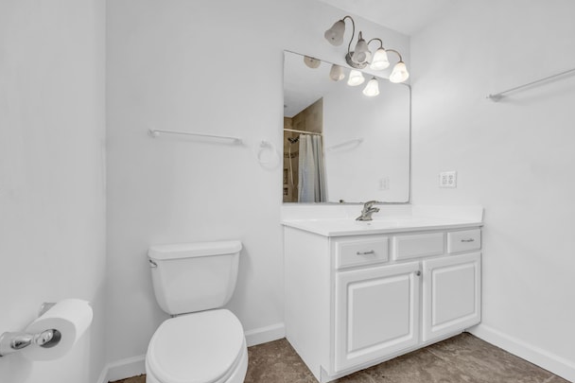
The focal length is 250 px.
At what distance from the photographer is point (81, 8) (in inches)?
39.1

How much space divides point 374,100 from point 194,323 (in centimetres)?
199

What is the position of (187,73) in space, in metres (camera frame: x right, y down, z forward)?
(-0.58, -0.69, 1.46)

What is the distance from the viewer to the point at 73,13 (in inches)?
36.2

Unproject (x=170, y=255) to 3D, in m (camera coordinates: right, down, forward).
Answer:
(-0.59, 0.32, 1.24)

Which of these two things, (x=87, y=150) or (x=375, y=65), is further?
(x=375, y=65)

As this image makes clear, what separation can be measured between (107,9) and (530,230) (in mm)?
2631

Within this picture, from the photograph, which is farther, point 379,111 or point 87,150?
point 379,111

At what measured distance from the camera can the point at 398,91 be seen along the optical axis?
2.17 metres

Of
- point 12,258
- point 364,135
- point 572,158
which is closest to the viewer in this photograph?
point 12,258

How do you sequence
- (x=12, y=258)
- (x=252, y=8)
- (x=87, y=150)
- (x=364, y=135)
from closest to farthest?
(x=12, y=258) → (x=87, y=150) → (x=252, y=8) → (x=364, y=135)

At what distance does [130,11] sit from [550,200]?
250cm

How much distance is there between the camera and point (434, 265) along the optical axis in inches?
58.7

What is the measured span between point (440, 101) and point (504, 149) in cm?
61

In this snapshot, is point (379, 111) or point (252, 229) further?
point (379, 111)

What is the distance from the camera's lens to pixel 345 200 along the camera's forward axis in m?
1.89

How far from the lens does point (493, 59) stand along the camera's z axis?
1.66m

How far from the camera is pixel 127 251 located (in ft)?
4.32

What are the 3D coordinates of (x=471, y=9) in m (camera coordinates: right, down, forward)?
(1.28, -1.27, 1.79)

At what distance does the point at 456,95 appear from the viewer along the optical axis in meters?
1.86

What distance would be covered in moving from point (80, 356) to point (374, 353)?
130 centimetres

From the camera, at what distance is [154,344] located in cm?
95

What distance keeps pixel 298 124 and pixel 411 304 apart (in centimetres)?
130
